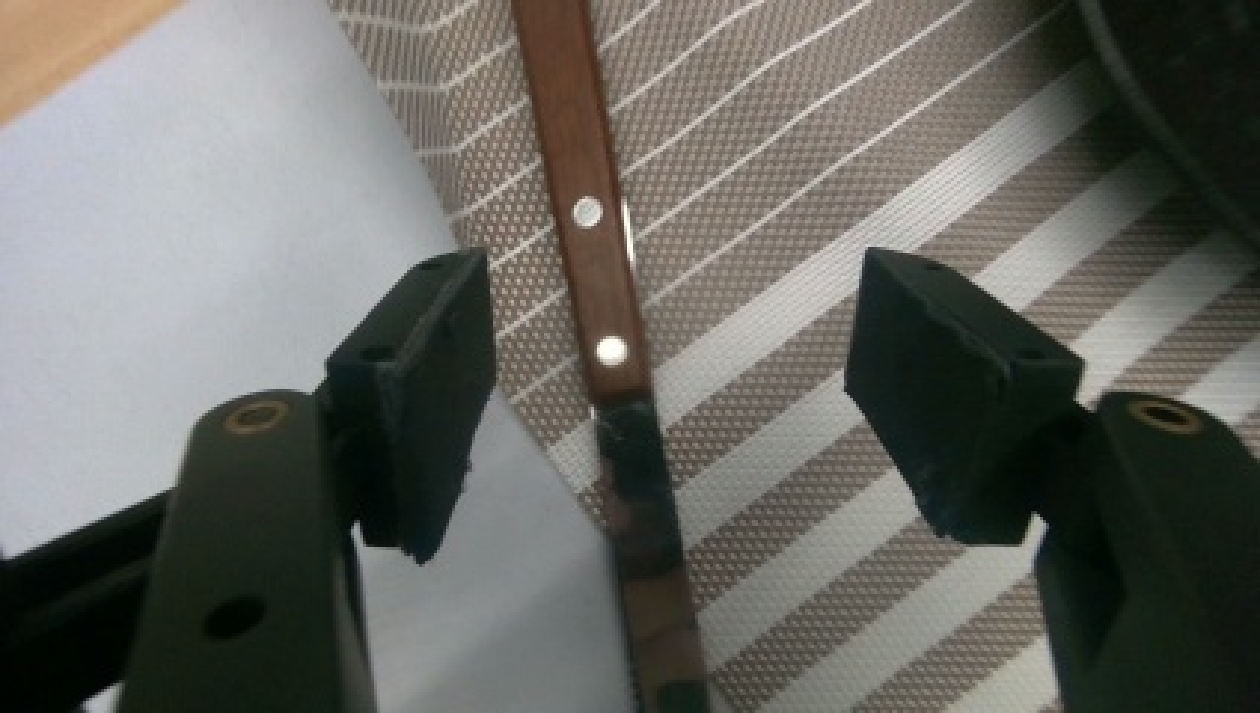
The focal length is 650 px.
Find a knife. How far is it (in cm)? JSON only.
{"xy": [664, 574], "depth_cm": 12.9}
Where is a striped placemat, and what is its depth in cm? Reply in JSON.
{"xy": [836, 126], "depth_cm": 13.4}
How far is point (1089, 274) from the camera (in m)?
0.13
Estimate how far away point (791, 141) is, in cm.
13.4
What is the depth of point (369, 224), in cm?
13.6
